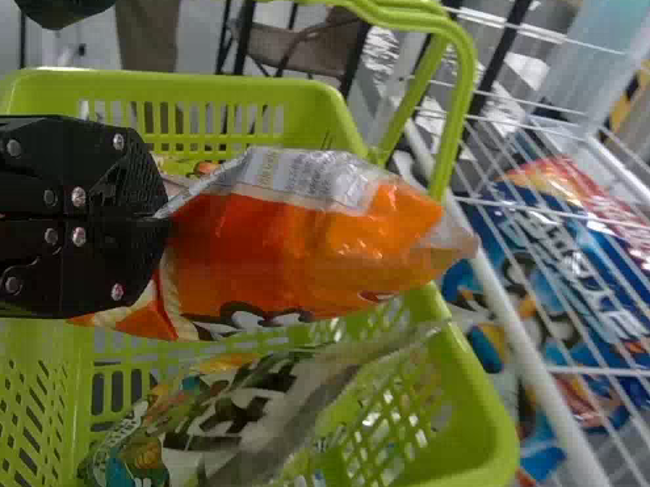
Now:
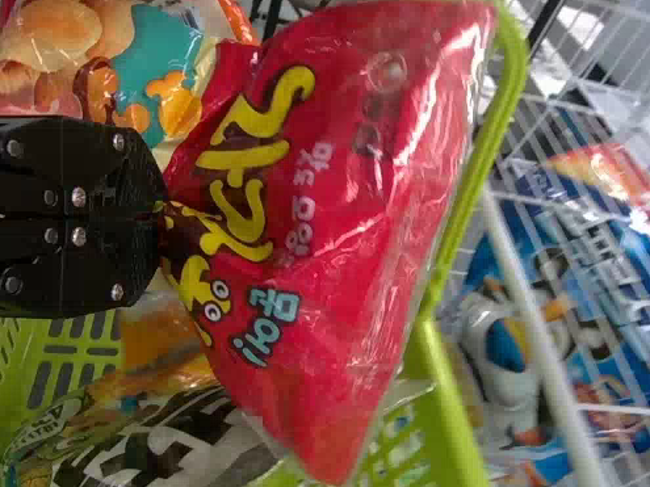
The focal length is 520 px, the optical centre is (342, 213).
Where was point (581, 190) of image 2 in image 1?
[537, 198]
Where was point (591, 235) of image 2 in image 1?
[551, 237]
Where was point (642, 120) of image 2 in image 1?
[587, 136]
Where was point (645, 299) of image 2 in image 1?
[605, 289]
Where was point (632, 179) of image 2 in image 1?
[581, 184]
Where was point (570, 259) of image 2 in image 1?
[535, 259]
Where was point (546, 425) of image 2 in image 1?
[527, 421]
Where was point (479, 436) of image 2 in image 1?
hidden
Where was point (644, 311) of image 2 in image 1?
[606, 300]
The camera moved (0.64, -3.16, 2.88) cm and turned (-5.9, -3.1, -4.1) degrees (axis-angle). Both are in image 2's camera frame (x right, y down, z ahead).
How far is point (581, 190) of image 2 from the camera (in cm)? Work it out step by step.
Match in image 1: (537, 198)
Lens distortion: small
Corrected for the turn = (537, 198) rotated by (5.9, 3.1, 4.1) degrees = (574, 159)
Shift in y = 159 - 190 = -31 px
Pixels from centre = 159 - 213 = -54 px
Depth = (focal length * move down - pixels from centre * move ahead) / shift = (520 * (-3.16) - (-54) * 2.88) / (-31) = (-1643.2 - (-155.52)) / (-31) = -1487.68 / (-31) = 48.0 cm
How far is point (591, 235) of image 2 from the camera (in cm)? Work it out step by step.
Match in image 1: (551, 237)
Lens distortion: small
Corrected for the turn = (551, 237) rotated by (5.9, 3.1, 4.1) degrees = (584, 200)
Shift in y = 200 - 235 = -35 px
Pixels from centre = 200 - 213 = -13 px
Depth = (focal length * move down - pixels from centre * move ahead) / shift = (520 * (-3.16) - (-13) * 2.88) / (-35) = (-1643.2 - (-37.44)) / (-35) = -1605.76 / (-35) = 45.9 cm
